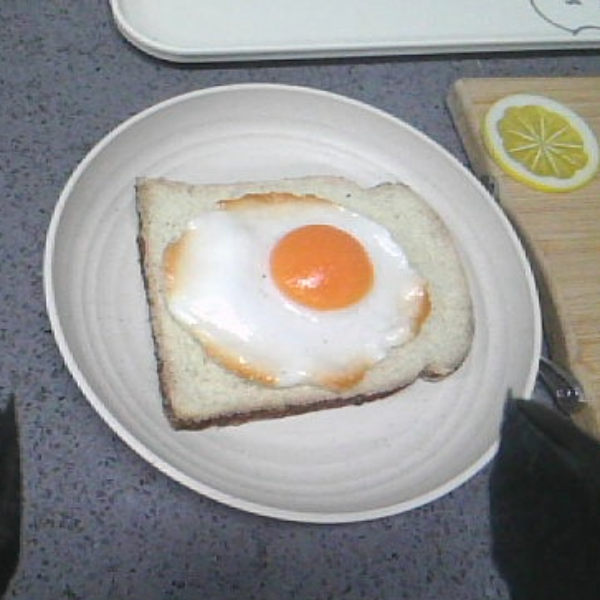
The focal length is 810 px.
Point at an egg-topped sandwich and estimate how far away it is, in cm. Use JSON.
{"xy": [303, 295], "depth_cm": 31.4}
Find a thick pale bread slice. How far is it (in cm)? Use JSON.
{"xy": [204, 395], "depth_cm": 29.4}
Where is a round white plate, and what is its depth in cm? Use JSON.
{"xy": [376, 460], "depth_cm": 30.6}
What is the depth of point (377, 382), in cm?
30.9
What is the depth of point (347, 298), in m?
0.317
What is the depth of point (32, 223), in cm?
34.1
